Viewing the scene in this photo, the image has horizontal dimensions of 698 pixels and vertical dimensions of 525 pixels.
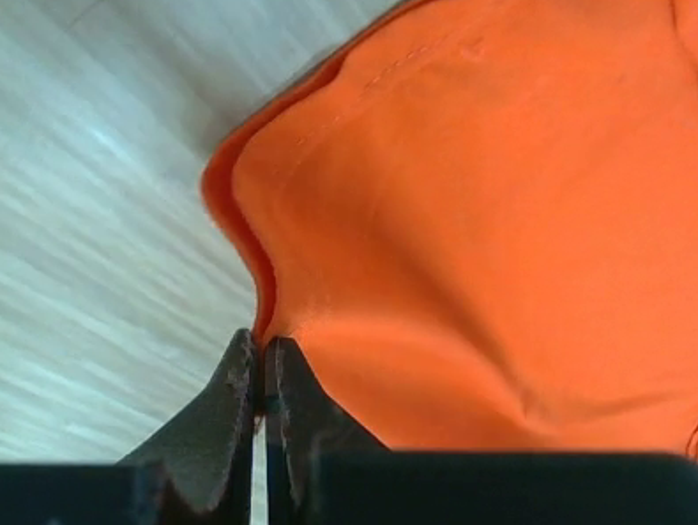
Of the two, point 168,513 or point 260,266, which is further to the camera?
point 260,266

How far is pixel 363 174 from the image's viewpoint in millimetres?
205

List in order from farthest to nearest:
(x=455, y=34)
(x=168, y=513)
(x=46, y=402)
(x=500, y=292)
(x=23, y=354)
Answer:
(x=500, y=292), (x=46, y=402), (x=23, y=354), (x=455, y=34), (x=168, y=513)

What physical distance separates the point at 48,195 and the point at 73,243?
0.018 meters

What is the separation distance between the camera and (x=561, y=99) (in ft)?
0.710

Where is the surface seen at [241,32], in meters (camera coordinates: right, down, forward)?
(-0.026, -0.055, 0.164)

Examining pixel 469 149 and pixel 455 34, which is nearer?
pixel 455 34

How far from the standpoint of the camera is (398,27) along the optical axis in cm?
17.6

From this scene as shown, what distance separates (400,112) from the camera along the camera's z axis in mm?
196

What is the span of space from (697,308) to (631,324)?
1.49 inches

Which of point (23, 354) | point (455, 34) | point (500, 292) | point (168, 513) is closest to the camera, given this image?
point (168, 513)

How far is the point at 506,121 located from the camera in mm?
214

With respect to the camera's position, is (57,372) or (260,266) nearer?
(260,266)

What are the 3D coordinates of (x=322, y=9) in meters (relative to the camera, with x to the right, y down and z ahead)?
(-0.007, -0.062, 0.169)

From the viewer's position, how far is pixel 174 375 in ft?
0.818

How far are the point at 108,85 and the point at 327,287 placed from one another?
0.093 m

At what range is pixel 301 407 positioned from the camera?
10.0 cm

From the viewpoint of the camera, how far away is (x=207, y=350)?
246 millimetres

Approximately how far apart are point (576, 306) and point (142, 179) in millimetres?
201

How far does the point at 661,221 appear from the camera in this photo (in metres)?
0.284

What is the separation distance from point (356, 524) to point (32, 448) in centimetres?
25.4

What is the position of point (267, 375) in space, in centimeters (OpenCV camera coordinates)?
(-1.4, 2.0, 12.1)

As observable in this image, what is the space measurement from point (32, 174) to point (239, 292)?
0.081 meters
